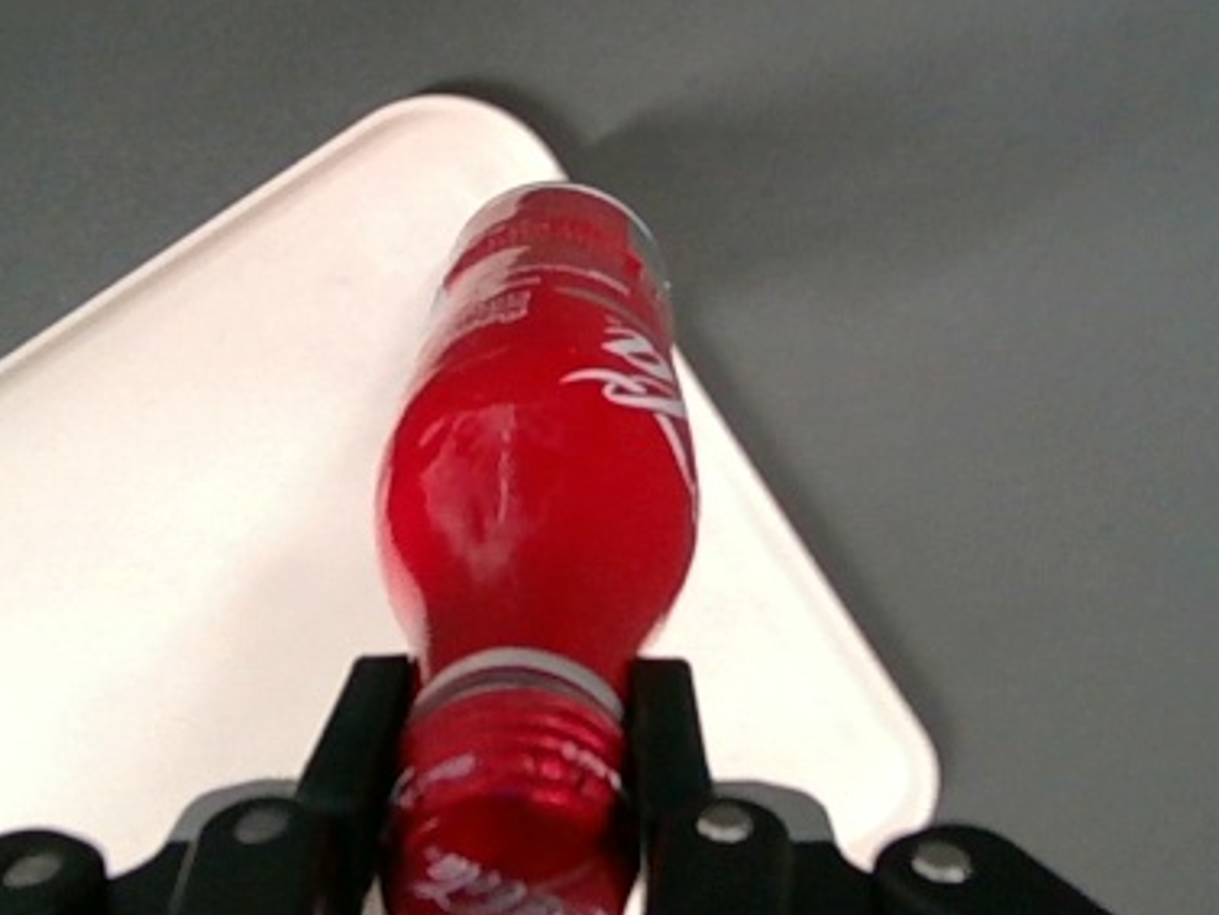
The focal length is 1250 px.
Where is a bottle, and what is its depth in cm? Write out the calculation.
Location: (535, 496)
Edges: (386, 583), (683, 583)
Size in the image = 683 - 386 = 297 px
Real size ≈ 4.0 cm
Depth = focal length · real size / size in the image = 1250 · 4.0 / 297 = 16.8 cm
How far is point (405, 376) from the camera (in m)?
0.340
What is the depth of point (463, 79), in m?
0.320
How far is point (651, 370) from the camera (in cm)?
19.5
